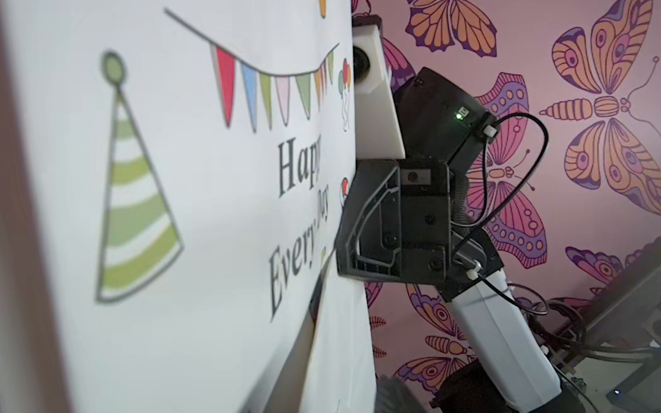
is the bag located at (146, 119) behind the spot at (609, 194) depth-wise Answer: no
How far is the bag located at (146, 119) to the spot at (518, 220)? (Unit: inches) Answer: 30.0 inches
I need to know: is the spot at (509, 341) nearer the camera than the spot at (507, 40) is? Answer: yes
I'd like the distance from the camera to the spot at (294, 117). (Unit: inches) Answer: 4.5 inches
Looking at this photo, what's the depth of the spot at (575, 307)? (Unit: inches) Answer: 29.8 inches
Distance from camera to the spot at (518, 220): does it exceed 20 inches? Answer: yes
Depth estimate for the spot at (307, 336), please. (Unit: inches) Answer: 5.4 inches
